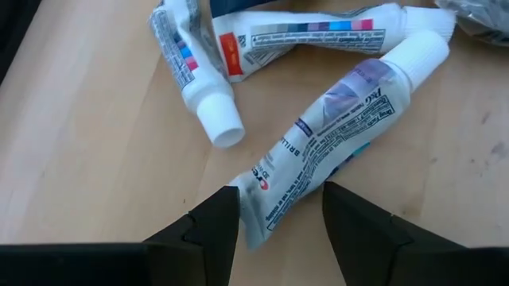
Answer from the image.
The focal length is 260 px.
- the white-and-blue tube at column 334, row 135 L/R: Right
